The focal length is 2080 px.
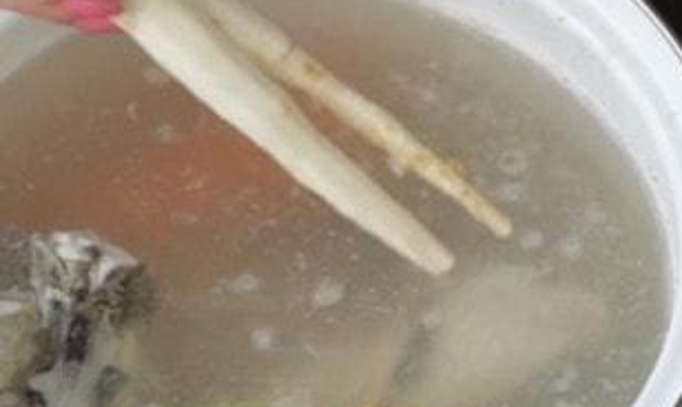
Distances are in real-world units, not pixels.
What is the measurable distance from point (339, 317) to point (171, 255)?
0.07 m

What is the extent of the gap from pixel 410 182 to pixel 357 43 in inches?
2.6

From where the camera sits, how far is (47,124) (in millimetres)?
758

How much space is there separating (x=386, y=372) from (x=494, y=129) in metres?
0.11

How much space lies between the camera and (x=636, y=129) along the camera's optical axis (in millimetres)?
733

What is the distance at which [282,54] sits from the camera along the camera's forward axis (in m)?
0.69

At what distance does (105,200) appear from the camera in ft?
2.45

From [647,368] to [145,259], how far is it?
18 centimetres

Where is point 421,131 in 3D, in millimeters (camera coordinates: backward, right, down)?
(-763, 30, -26)

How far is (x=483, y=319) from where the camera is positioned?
72cm

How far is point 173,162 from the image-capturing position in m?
0.76

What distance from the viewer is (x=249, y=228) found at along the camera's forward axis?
75 cm

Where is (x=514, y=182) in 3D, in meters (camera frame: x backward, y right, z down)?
(-0.75, 0.06, -0.01)

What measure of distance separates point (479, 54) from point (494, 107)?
0.02 metres

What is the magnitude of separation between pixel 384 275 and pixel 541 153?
0.25 ft

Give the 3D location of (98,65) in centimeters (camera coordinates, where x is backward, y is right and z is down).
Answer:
(-77, -9, -5)

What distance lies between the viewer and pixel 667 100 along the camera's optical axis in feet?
2.32

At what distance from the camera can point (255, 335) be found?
28.3 inches
